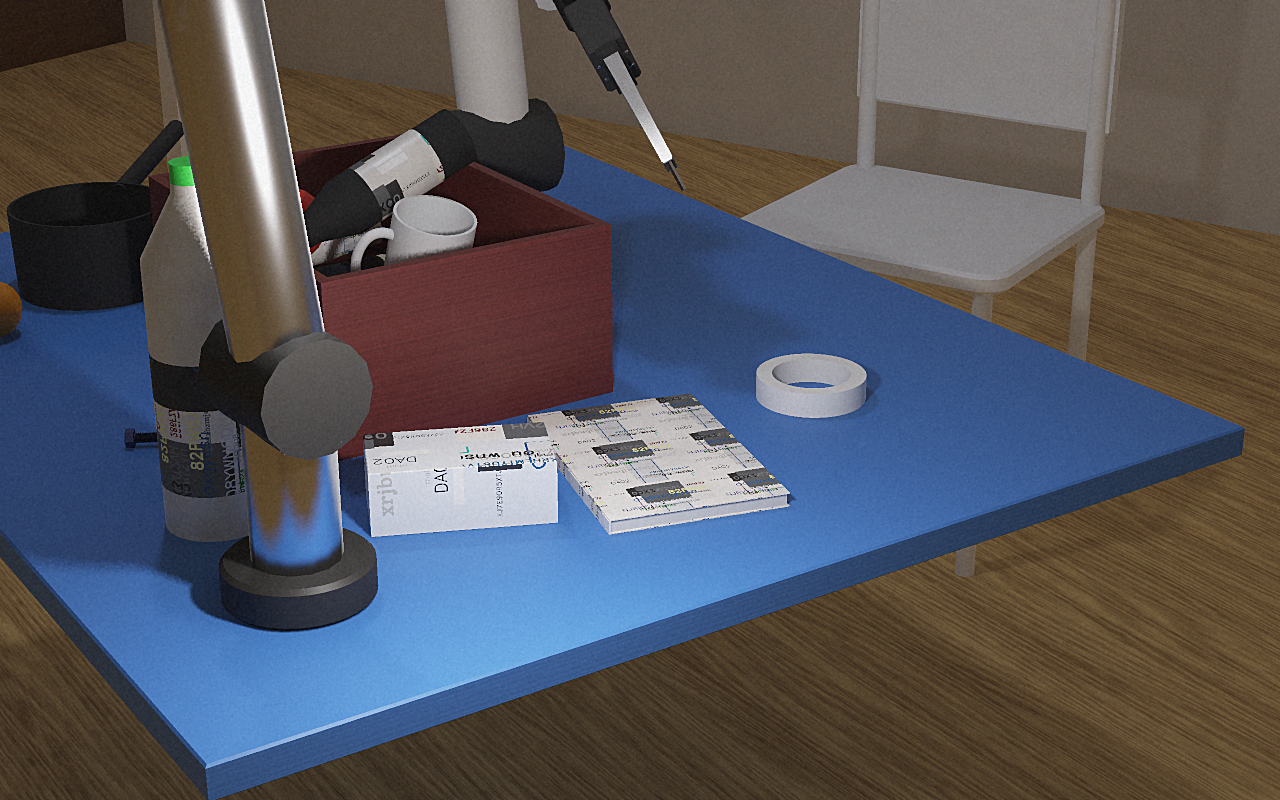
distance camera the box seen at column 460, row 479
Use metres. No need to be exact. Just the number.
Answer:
1.7
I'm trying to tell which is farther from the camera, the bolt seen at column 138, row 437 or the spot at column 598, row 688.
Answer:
spot at column 598, row 688
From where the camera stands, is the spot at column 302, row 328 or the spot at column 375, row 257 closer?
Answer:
spot at column 302, row 328
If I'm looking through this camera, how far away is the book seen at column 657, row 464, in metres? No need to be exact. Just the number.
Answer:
1.8
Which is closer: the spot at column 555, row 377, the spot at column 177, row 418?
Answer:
spot at column 177, row 418
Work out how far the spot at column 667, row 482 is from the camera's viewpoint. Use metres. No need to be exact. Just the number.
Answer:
1.8
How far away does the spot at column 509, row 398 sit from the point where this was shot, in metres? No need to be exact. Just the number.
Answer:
1.9
